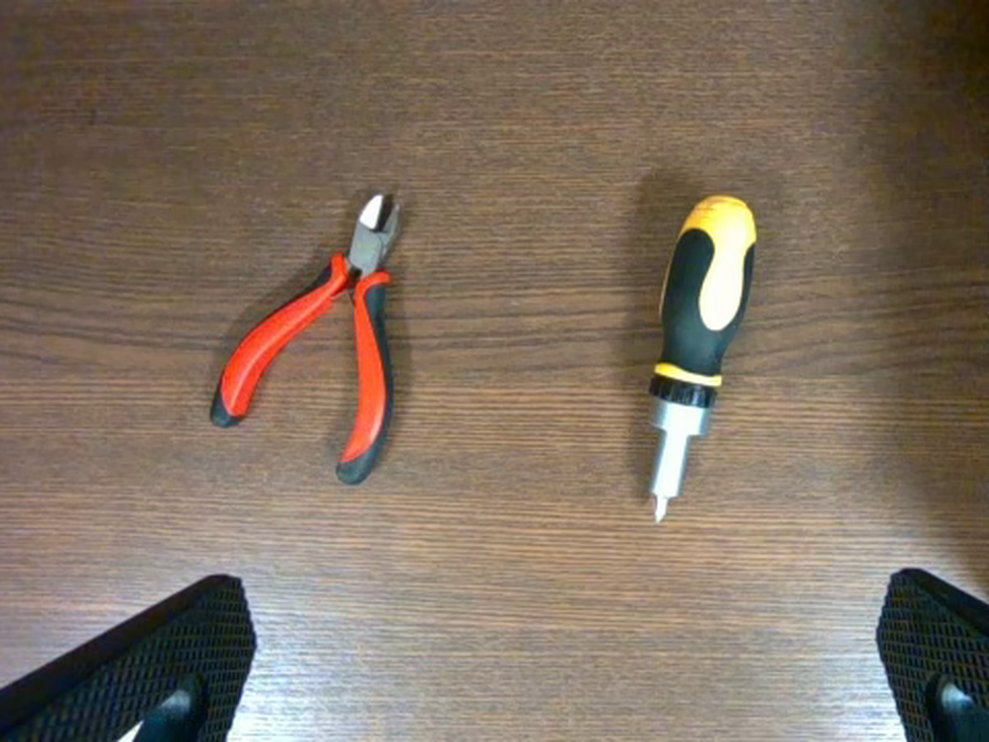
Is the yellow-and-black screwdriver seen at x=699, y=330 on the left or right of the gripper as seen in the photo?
In this image, the yellow-and-black screwdriver seen at x=699, y=330 sits on the gripper's right.
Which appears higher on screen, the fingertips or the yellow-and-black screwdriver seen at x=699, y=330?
In the image, the yellow-and-black screwdriver seen at x=699, y=330 appears higher than the fingertips.
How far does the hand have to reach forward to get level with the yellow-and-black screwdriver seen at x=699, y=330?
To be level with the yellow-and-black screwdriver seen at x=699, y=330, the gripper must still advance 14.4 cm.
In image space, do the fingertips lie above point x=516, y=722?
Yes.
